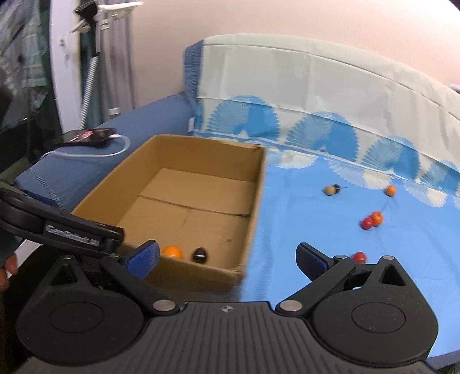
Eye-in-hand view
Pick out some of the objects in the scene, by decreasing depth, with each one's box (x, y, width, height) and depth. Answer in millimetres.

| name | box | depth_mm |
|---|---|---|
| orange fruit | [385, 185, 11, 12] | 538 |
| brown cardboard box | [73, 135, 192, 158] | 493 |
| orange fruit | [370, 211, 14, 15] | 449 |
| red fruit | [361, 217, 13, 13] | 442 |
| black electronic device | [55, 128, 60, 18] | 419 |
| red fruit | [352, 251, 15, 13] | 358 |
| dark purple fruit | [192, 247, 15, 17] | 338 |
| orange fruit | [161, 245, 22, 14] | 324 |
| black electronic device | [16, 243, 422, 131] | 46 |

